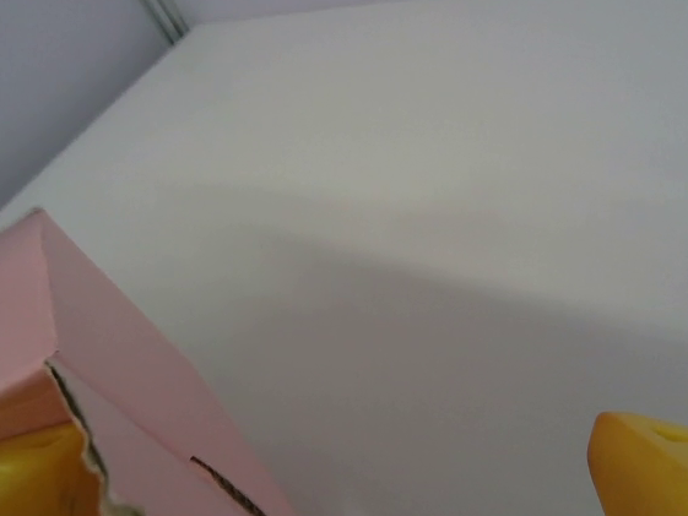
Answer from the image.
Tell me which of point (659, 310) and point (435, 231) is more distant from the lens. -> Point (435, 231) is deeper.
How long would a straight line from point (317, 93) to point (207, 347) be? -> 29.0 cm or so.
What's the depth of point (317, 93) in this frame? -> It's about 49.4 cm away.
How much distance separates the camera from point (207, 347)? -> Maybe 33.4 cm.
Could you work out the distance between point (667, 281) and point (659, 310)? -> 1.9 cm
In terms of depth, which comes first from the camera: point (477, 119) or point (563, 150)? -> Closer: point (563, 150)
